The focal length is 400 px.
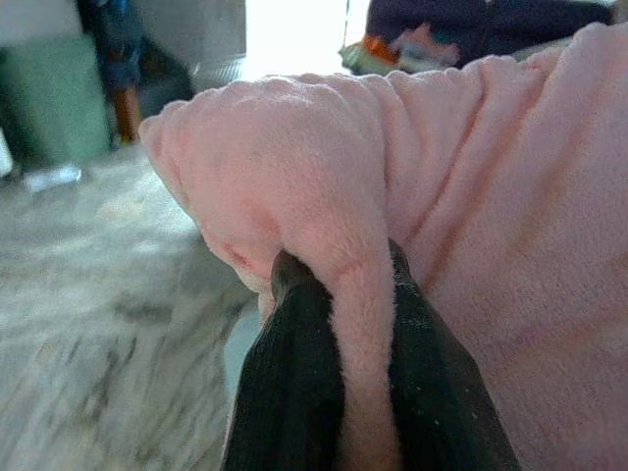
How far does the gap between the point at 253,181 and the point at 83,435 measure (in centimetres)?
101.8

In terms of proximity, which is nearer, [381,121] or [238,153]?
[238,153]

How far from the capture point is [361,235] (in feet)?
0.222

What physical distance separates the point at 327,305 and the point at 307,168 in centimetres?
2.7

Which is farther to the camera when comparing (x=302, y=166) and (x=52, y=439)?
(x=52, y=439)

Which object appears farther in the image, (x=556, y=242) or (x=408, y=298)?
(x=556, y=242)

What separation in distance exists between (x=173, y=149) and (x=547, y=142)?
0.111m

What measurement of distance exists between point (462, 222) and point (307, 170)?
5.0 centimetres

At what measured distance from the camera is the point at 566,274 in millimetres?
92

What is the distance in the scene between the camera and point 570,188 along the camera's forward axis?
4.08 inches

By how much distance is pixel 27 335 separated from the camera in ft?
3.449

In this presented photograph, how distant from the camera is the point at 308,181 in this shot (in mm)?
75

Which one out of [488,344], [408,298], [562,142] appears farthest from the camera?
[562,142]

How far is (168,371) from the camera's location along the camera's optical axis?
3.247 feet

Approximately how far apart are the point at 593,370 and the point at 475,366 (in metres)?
0.035

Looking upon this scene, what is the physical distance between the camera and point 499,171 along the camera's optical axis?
11.1 cm

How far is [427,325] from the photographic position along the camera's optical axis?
0.204 feet

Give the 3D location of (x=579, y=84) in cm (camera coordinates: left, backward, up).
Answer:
(-7.6, -11.7, 4.4)

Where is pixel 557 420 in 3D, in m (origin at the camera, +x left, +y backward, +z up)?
(-0.045, -0.075, -0.035)

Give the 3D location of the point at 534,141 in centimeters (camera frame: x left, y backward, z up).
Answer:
(-6.1, -11.2, 2.6)

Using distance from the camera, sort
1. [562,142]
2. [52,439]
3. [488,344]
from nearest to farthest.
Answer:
[488,344], [562,142], [52,439]

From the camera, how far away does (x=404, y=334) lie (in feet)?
0.201

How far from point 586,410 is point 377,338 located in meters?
0.049
